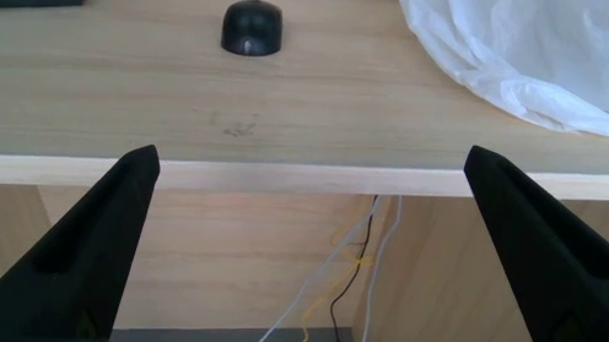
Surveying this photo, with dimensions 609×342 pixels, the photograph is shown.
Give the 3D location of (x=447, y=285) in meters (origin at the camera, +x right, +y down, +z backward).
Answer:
(0.203, 0.164, -0.578)

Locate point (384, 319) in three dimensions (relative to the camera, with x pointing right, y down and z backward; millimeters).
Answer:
(159, 298, -805)

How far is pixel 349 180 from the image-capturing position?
0.203 m

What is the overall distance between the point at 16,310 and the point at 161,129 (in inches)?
5.98

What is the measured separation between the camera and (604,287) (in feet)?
0.258

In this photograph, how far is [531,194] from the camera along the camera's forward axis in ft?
0.352

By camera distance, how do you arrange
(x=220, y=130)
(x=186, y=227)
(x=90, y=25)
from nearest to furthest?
(x=220, y=130)
(x=90, y=25)
(x=186, y=227)

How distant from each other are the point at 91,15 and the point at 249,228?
53.8 centimetres

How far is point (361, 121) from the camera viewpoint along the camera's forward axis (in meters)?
0.235

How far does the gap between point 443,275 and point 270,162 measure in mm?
473

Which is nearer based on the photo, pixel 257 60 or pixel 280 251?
pixel 257 60

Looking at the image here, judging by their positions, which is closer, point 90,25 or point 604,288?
point 604,288

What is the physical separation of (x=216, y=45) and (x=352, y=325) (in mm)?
846

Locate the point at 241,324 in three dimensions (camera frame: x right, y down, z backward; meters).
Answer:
(-0.163, 0.392, -1.008)

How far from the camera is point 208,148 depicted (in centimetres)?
20.0

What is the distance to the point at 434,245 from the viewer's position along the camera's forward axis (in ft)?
2.028

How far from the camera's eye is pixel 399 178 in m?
0.206

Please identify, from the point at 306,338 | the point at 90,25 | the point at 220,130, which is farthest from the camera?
the point at 306,338

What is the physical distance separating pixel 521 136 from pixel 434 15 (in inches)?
4.34

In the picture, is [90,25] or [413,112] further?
[90,25]

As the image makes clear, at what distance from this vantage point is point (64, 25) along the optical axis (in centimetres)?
30.8

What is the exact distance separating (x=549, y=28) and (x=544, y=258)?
0.670 ft

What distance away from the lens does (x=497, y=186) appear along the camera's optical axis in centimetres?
11.5
